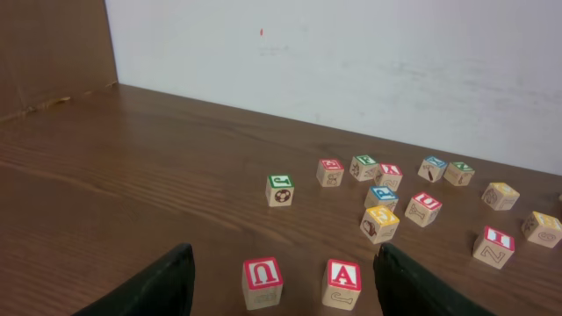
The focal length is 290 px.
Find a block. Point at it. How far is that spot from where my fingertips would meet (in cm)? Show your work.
Where the fingertips would meet: at (280, 259), depth ≈ 9.5 cm
Block: at (342, 273), depth ≈ 26.2 cm
Forward = object depth - fingertip depth = 26.2 - 9.5 = 16.7 cm
Right of the fingertips ≈ 5.6 cm
Down from the fingertips ≈ 7.2 cm
Total distance = √(forward² + right² + down²) = √(16.7² + 5.6² + 7.2²) = 19.0 cm
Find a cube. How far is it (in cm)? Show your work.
Position in the image: (494, 244)
Opposite edges: (487, 262), (501, 231)
Span in pixels = √((501 - 487)² + (262 - 231)²) = 34 px
Real span ≈ 4.1 cm
Distance from the camera = focal length × real span / span in pixels = 290 × 4.1 / 34 = 35.0 cm
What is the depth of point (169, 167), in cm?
42.3
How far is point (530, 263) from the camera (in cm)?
34.4
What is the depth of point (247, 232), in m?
0.332
